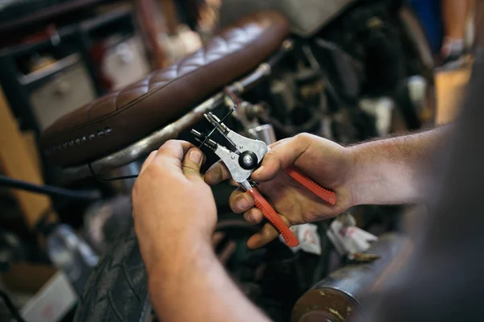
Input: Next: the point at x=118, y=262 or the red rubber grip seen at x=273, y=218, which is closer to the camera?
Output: the red rubber grip seen at x=273, y=218
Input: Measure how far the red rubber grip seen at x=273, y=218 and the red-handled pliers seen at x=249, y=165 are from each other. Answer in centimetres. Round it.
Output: 7 centimetres
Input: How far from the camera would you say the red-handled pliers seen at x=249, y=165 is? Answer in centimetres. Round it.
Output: 61 centimetres
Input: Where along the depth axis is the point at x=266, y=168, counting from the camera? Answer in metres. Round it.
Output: 0.60 metres
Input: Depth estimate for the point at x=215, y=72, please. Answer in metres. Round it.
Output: 0.79 metres
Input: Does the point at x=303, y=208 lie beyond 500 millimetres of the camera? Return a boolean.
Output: true
